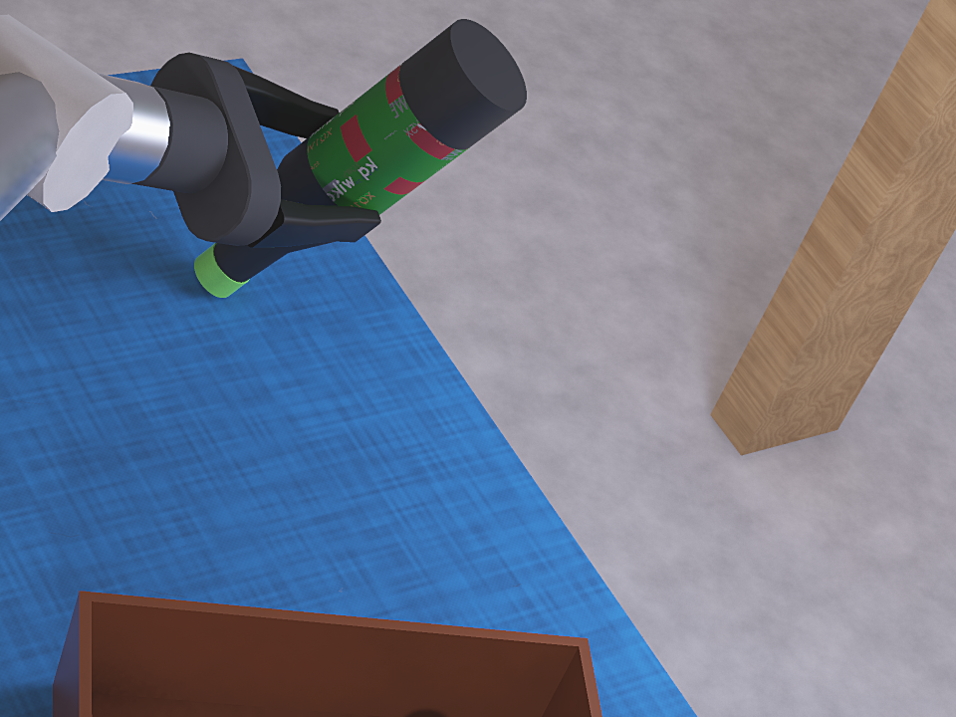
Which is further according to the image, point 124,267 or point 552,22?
point 552,22

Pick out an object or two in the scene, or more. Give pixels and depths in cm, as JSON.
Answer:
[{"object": "bottle", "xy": [388, 139], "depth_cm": 128.6}]

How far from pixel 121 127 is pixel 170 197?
0.946ft

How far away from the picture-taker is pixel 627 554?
2349 millimetres

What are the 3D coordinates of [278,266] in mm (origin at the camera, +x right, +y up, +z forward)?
(-123, 57, 1433)

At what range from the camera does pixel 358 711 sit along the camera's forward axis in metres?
1.205

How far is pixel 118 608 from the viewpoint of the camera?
1122 mm

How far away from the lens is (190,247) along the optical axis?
1.422 metres

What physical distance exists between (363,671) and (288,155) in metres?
0.320

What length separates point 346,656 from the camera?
1.170 m

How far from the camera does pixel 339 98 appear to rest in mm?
2730

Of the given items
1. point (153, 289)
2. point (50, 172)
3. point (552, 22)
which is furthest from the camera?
point (552, 22)

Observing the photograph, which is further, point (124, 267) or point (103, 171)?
point (124, 267)

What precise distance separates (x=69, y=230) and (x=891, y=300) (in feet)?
3.978

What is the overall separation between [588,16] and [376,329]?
5.410 feet

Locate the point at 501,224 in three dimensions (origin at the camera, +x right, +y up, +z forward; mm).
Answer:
(27, 152, 2655)

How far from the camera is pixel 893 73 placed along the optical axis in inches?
86.75

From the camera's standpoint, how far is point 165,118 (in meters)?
1.190
